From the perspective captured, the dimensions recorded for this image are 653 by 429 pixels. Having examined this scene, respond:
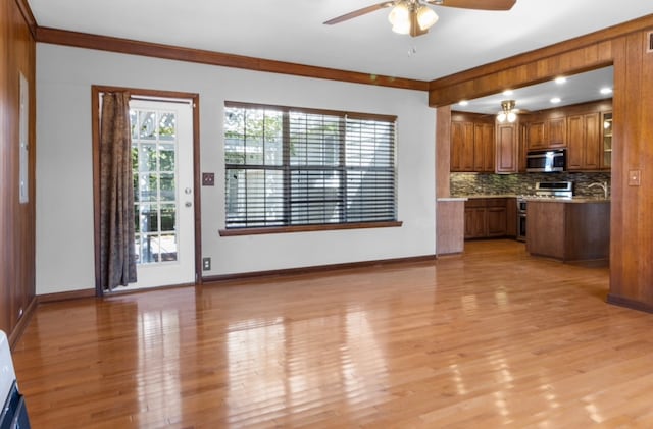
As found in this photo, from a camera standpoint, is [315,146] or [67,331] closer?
[67,331]

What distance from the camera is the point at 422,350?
2984 mm

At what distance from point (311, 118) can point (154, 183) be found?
6.86ft

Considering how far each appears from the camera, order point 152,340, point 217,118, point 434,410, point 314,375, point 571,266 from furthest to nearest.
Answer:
point 571,266, point 217,118, point 152,340, point 314,375, point 434,410

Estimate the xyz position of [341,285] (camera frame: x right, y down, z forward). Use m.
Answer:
(0.17, 0.80, 4.91)

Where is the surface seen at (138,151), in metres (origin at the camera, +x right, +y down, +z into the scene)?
(-1.98, -0.67, 4.63)

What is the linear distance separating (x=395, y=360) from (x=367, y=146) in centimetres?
376

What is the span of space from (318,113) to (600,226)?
14.8 ft

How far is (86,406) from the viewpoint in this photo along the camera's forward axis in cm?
224

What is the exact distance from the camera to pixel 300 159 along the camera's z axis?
5562 millimetres

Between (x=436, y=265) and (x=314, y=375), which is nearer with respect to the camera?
(x=314, y=375)

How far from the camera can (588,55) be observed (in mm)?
4301

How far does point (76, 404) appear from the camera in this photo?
2258 mm

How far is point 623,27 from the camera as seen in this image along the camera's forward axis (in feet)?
13.0

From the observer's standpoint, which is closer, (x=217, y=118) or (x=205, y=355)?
(x=205, y=355)

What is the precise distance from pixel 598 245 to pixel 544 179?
286cm

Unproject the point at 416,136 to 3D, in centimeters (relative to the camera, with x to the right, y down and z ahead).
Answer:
(131, -114, 641)

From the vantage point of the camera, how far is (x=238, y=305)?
13.6 feet

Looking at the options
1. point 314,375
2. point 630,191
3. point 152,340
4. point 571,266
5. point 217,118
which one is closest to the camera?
point 314,375

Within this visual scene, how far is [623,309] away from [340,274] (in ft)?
9.69

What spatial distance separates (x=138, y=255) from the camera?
15.4 ft

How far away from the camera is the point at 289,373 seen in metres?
2.62

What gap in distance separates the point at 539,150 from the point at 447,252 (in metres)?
3.45
